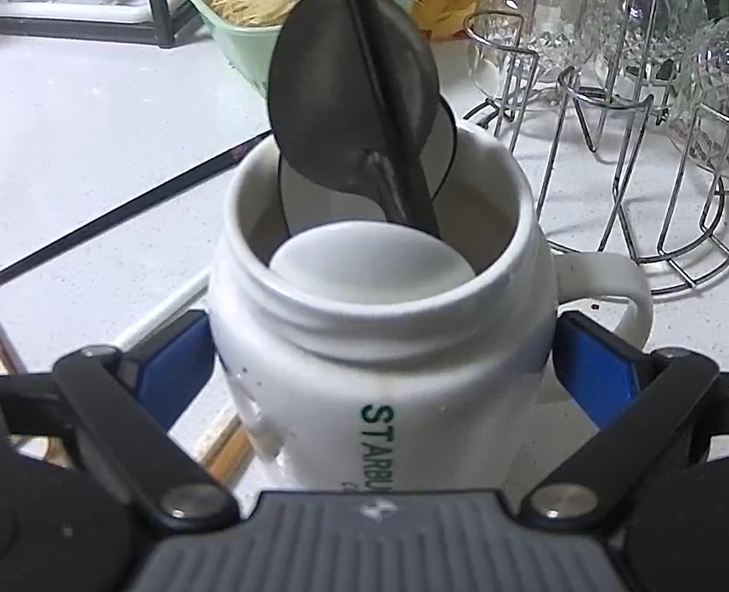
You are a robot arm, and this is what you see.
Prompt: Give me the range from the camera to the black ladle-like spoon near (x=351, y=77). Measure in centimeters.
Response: 10.1 centimeters

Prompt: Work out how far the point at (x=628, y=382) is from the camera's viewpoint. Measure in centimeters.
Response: 9.8 centimeters

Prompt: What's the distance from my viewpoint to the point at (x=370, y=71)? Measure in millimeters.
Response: 99 millimeters

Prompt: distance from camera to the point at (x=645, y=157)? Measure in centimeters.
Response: 32.2 centimeters

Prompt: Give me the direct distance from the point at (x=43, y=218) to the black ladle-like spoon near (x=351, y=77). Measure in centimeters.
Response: 27.2 centimeters

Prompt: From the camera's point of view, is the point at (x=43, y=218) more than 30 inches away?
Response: Nope

